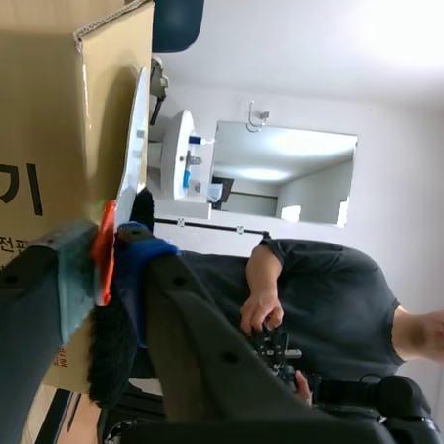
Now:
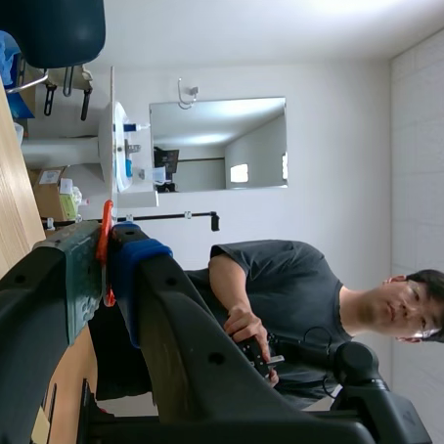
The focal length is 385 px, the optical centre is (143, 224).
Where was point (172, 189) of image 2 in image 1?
[223, 210]
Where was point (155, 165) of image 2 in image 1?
[213, 181]
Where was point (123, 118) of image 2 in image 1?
[190, 130]
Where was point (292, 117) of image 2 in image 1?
[362, 159]
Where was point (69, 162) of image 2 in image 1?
hidden
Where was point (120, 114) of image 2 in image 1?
[188, 125]
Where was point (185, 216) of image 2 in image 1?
[236, 230]
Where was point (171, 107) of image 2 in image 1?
[238, 128]
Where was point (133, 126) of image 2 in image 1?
[198, 139]
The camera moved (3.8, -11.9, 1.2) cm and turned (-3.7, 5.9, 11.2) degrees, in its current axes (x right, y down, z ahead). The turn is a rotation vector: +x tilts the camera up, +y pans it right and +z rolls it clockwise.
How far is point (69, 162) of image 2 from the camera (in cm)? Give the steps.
Same point in image 1: hidden, so can't triangulate
Estimated depth ≈ 230.3 cm
